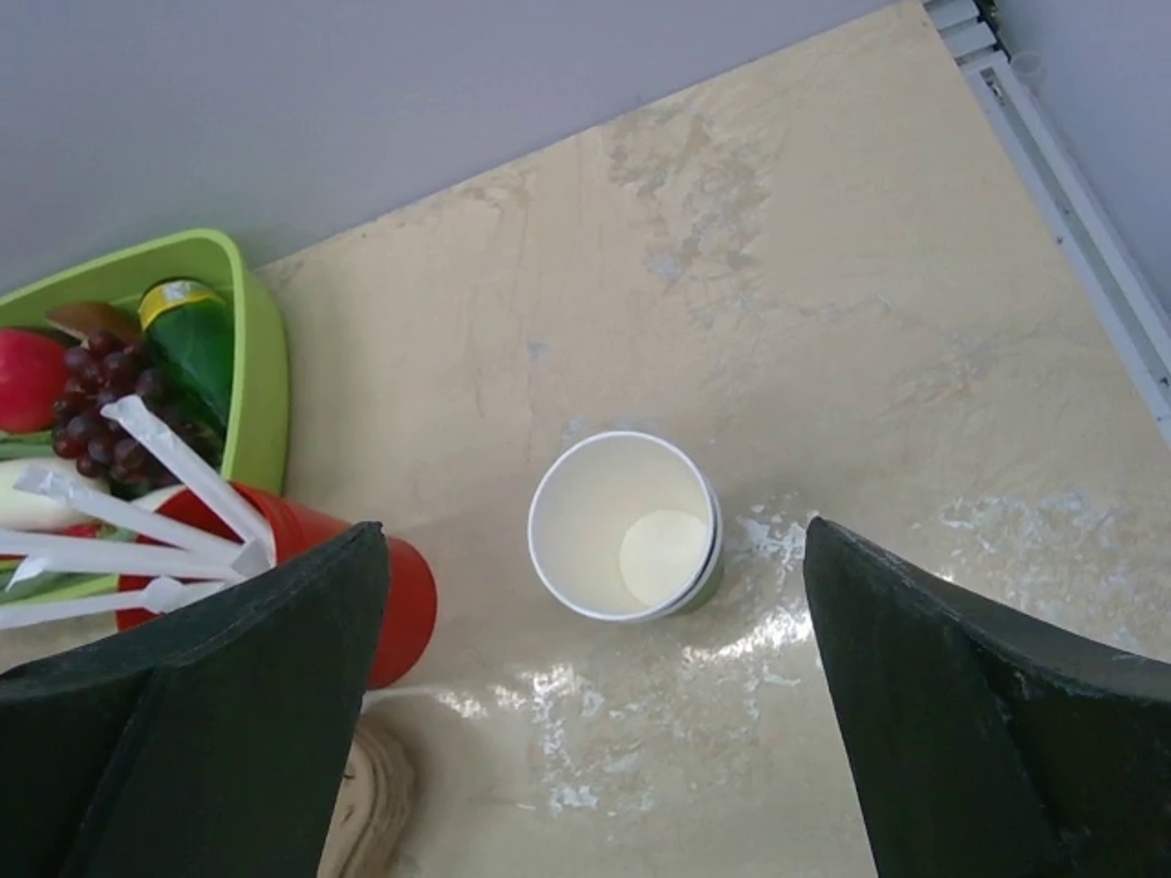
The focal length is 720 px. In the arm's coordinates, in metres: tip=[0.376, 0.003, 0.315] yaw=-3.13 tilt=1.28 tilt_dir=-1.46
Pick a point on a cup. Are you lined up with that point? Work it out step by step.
Cup: at (648, 553)
Going straight down, the gripper lands at: (764, 669)
Offset right in the picture ≈ -0.066 m
Offset up in the picture ≈ 0.072 m
Picture right, in the arm's axes = (cos(yaw), sin(yaw)) = (cos(-3.13), sin(-3.13)) = (-1.000, -0.012)
Picture up, in the arm's axes = (-sin(yaw), cos(yaw)) = (0.012, -1.000)
Move = offset right × picture right + offset up × picture up = -0.066 × (-1.000, -0.012) + 0.072 × (0.012, -1.000) = (0.067, -0.071) m
Target = tip + move = (0.376, 0.003) + (0.067, -0.071) = (0.443, -0.068) m
Length of the move = √(0.067² + (-0.071)²) = 0.098 m
Lined up (within 0.02 m)? 0.098 ≥ 0.02, so no
